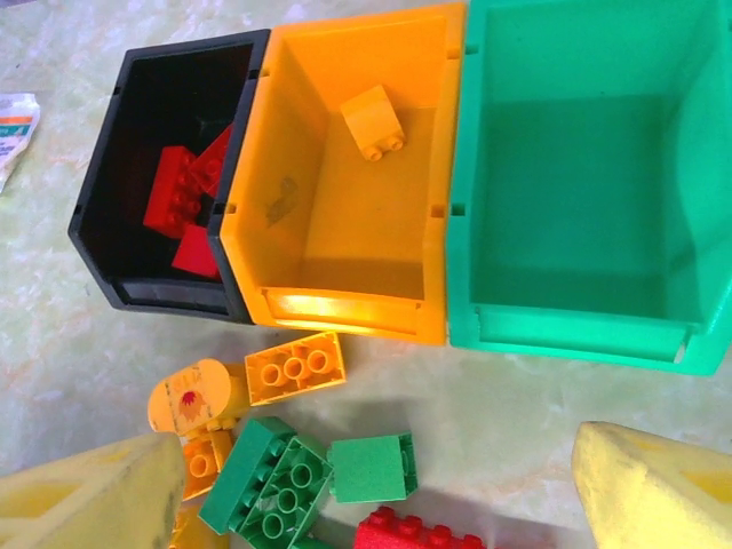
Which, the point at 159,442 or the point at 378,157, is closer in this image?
the point at 159,442

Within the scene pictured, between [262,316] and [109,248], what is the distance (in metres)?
0.126

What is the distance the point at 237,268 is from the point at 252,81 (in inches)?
4.52

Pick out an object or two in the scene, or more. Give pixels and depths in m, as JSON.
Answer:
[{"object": "orange cylinder", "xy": [189, 395], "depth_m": 0.279}]

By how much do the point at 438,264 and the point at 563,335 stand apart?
0.070 metres

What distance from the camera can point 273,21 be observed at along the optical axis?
0.391 meters

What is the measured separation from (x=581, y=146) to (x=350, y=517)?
263mm

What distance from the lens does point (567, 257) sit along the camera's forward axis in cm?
25.8

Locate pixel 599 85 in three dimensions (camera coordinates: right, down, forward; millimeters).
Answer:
(140, -115, 268)

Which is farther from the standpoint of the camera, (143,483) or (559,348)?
(559,348)

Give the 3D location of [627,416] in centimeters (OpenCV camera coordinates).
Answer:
(13.5, 7.4, 23.1)

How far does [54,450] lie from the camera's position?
1.118ft

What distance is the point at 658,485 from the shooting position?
2.60 inches

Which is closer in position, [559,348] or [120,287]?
[559,348]

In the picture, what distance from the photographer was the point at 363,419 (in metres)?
0.273

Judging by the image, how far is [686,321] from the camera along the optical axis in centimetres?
19.5

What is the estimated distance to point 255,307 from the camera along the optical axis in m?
0.267

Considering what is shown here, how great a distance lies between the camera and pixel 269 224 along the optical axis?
26.9 cm
